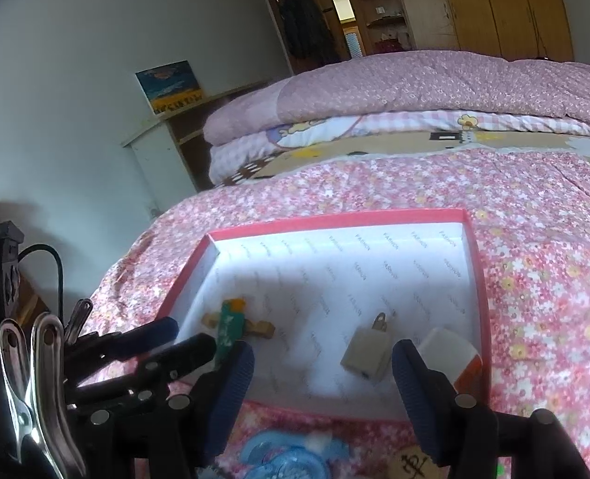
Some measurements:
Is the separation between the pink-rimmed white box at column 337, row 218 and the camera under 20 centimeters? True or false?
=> False.
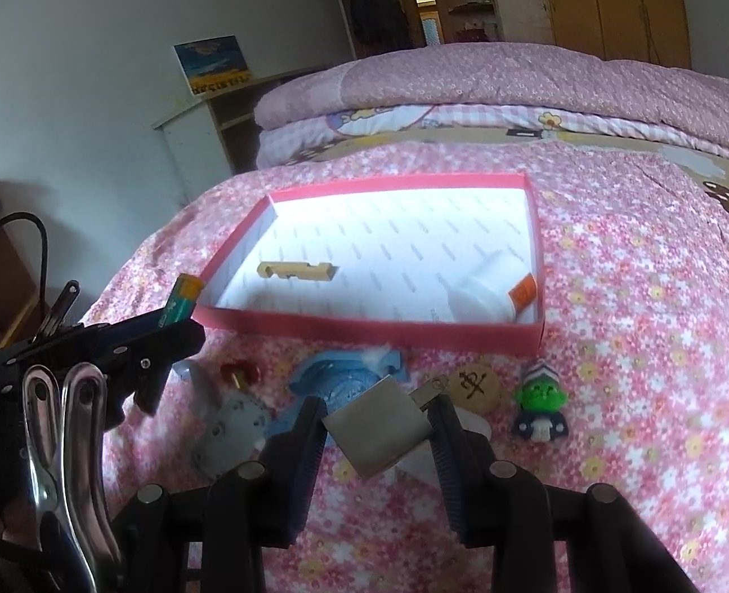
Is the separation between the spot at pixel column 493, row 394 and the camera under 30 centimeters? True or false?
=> True.
